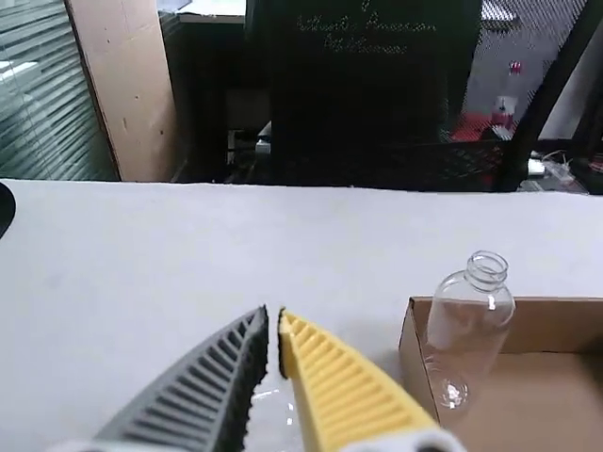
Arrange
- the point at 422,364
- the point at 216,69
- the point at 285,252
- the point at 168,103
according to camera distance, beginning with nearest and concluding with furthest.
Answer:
the point at 422,364 < the point at 285,252 < the point at 168,103 < the point at 216,69

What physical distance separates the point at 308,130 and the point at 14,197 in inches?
16.31

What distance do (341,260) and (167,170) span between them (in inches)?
34.45

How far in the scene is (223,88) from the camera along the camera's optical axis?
5.057ft

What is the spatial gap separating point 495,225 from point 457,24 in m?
0.320

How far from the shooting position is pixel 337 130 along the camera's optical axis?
26.83 inches

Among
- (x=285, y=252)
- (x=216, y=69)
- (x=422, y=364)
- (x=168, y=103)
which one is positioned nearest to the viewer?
(x=422, y=364)

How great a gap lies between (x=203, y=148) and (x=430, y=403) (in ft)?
4.230

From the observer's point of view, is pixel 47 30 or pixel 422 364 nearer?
pixel 422 364

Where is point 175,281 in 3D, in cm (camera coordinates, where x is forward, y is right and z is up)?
(34.4, -10.3, -4.4)

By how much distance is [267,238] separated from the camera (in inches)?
15.40

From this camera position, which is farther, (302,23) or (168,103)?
(168,103)

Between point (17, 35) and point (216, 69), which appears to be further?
point (216, 69)

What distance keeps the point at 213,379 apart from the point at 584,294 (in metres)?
0.364

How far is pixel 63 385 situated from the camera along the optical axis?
268 mm

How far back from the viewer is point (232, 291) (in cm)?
33.8

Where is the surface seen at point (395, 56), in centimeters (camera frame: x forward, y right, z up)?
(61.2, 13.2, 24.4)

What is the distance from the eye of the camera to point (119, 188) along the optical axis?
44.3 centimetres

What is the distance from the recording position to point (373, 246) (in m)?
0.389

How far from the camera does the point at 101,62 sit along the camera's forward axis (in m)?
0.808

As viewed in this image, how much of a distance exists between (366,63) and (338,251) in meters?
0.358

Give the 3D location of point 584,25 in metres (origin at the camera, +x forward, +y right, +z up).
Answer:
(0.565, 0.377, 0.270)

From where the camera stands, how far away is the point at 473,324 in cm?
21.6
